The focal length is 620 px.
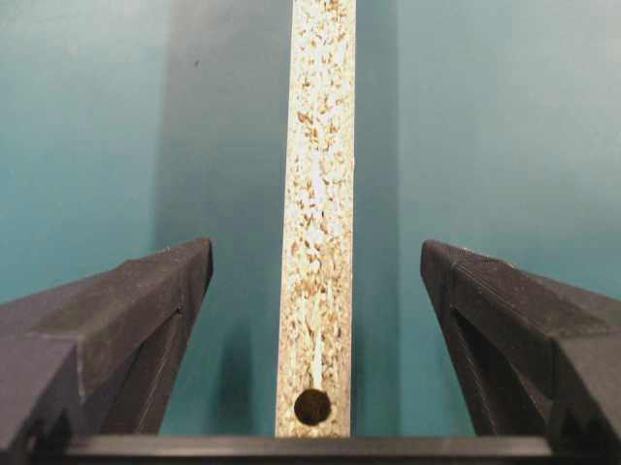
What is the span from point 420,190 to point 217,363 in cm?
8.0

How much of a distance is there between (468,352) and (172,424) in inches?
3.41

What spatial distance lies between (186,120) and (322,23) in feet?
0.210

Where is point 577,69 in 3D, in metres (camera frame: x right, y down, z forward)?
(0.089, -0.051, 0.198)

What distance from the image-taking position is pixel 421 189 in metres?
0.189

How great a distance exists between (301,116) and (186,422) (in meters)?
0.093

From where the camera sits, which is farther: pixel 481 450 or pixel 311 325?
pixel 311 325

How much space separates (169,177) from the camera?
0.189 m

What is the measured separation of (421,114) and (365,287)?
5.8cm

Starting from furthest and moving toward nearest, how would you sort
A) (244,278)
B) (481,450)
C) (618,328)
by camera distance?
(244,278), (618,328), (481,450)

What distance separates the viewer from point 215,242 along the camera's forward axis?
185 mm

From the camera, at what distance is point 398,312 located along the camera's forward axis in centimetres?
18.1

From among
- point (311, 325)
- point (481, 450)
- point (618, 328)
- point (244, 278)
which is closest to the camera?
point (481, 450)

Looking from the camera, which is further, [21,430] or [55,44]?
[55,44]

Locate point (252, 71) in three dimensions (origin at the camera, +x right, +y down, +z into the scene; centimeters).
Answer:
(-1.5, -5.0, 19.6)

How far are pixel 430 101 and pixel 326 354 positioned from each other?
0.329 feet

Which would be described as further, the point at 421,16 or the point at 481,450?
the point at 421,16

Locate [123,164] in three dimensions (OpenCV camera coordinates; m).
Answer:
(-0.054, -0.020, 0.189)

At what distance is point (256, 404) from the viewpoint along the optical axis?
17.5 centimetres

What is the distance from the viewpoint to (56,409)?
3.45 inches

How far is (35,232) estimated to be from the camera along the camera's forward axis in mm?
185

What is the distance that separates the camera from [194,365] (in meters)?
0.177

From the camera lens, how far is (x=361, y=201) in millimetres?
188
